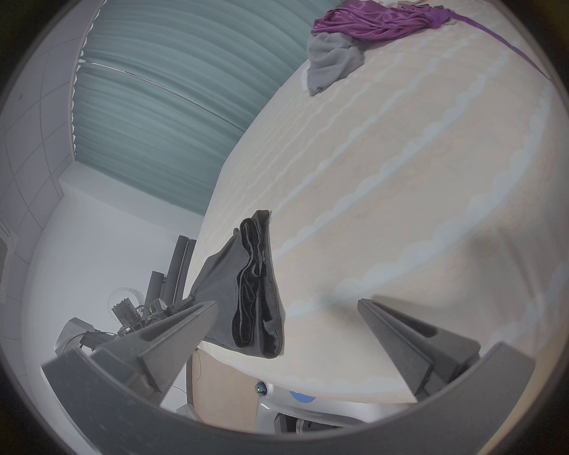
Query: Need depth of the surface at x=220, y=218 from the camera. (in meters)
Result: Estimated at 0.553 meters.
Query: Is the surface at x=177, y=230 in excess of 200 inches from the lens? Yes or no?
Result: no
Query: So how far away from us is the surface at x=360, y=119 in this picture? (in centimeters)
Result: It's roughly 16.3 centimeters from the lens.
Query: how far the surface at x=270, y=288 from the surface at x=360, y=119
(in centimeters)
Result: About 24.5 centimeters apart.
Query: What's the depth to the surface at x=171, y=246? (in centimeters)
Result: Somewhere near 199.1 centimeters.
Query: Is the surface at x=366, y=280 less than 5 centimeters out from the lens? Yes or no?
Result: no
